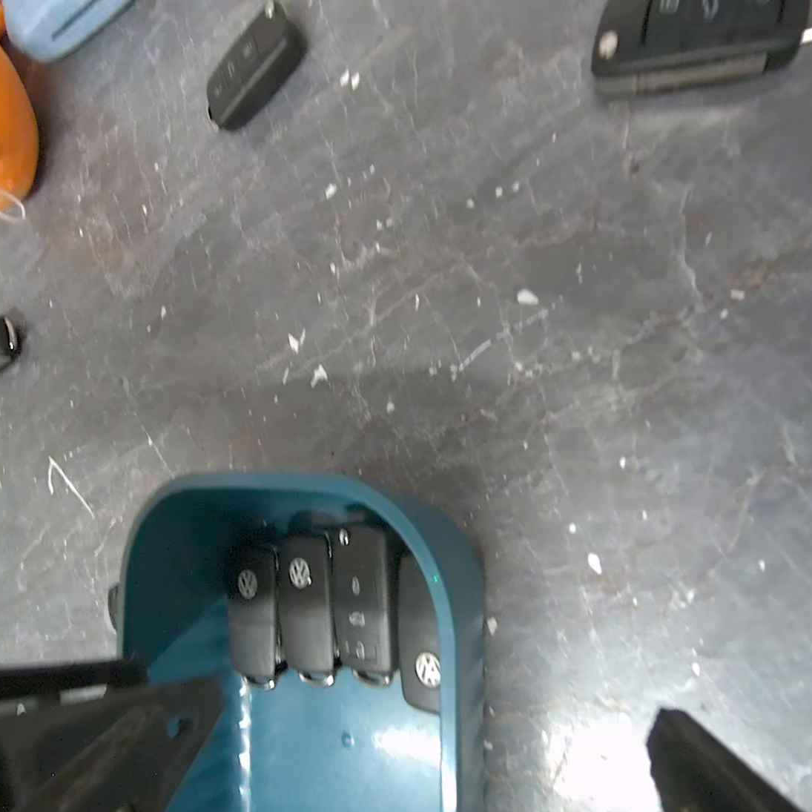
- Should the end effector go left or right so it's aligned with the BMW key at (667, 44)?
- Right.
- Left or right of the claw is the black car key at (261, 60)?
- Left.
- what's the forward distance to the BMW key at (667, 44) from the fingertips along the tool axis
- Approx. 15.0 cm.
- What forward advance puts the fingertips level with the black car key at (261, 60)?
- Approx. 25.3 cm.
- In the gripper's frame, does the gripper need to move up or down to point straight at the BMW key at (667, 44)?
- Up.
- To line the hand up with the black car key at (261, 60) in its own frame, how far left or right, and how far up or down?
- Left: 8.3 cm, up: 14.0 cm.
